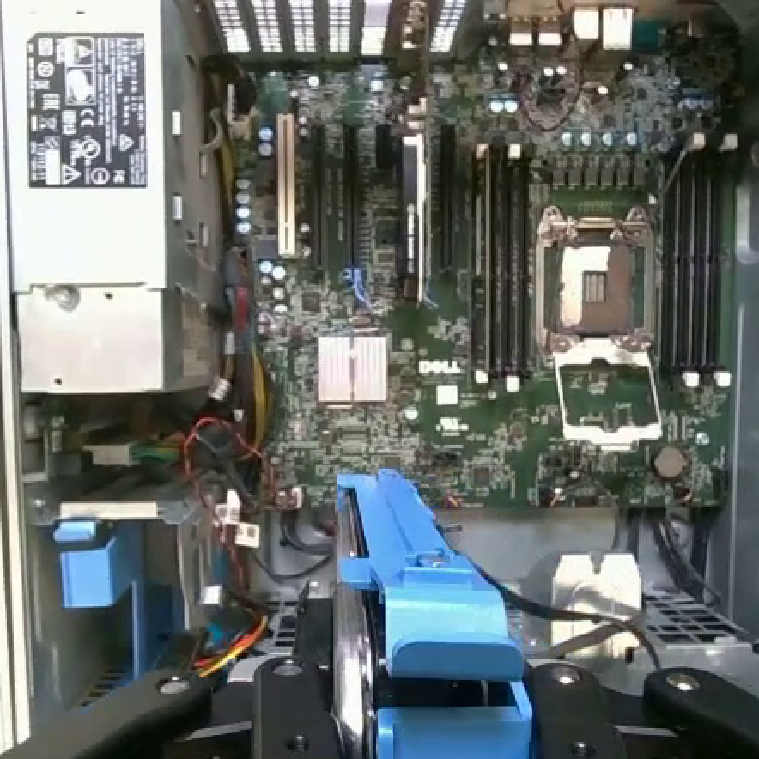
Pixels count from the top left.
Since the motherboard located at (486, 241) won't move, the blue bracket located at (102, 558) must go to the right in the image to meet it.
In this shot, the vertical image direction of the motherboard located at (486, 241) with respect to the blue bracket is up.
